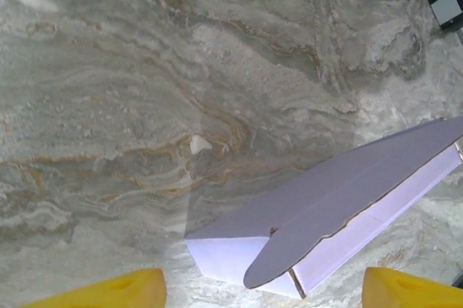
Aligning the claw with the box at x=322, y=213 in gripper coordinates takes 3.1 centimeters to the right and 2.6 centimeters down.
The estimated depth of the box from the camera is 17.2 centimeters.
